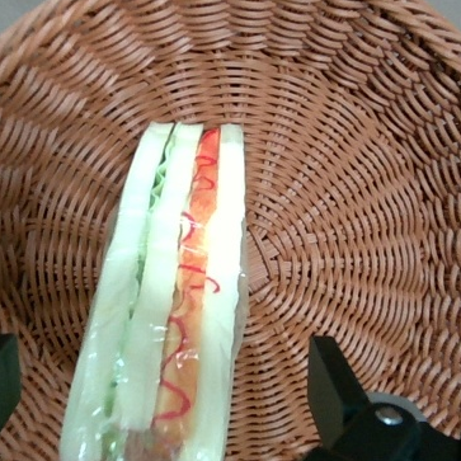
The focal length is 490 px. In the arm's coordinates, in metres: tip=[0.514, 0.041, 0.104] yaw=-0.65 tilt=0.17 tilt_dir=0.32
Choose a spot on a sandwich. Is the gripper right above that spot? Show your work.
Sandwich: pixel (170, 299)
Going straight down, the gripper lands at: (167, 343)
Error right in the picture ~ 0.002 m
Error up in the picture ~ 0.013 m
Picture right, in the arm's axes = (cos(yaw), sin(yaw)) = (cos(-0.65), sin(-0.65)) = (0.796, -0.605)
Picture up, in the arm's axes = (-sin(yaw), cos(yaw)) = (0.605, 0.796)
Move = error right * picture right + error up * picture up = 0.002 * (0.796, -0.605) + 0.013 * (0.605, 0.796) = (0.009, 0.009) m
Target = tip + move = (0.514, 0.041) + (0.009, 0.009) = (0.523, 0.050) m
Length of the move = sqrt(0.009**2 + 0.009**2) = 0.013 m
Lined up (within 0.02 m)? 0.013 < 0.02, so yes
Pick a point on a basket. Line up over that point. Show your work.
Basket: pixel (393, 140)
Going straight down, the gripper lands at: (167, 343)
Error right in the picture ~ 0.124 m
Error up in the picture ~ 0.074 m
Picture right, in the arm's axes = (cos(yaw), sin(yaw)) = (cos(-0.65), sin(-0.65)) = (0.796, -0.605)
Picture up, in the arm's axes = (-sin(yaw), cos(yaw)) = (0.605, 0.796)
Move = error right * picture right + error up * picture up = 0.124 * (0.796, -0.605) + 0.074 * (0.605, 0.796) = (0.143, -0.016) m
Target = tip + move = (0.514, 0.041) + (0.143, -0.016) = (0.657, 0.025) m
Length of the move = sqrt(0.143**2 + (-0.016)**2) = 0.144 m
Already lined up (within 0.02 m)? 0.144 >= 0.02, so no
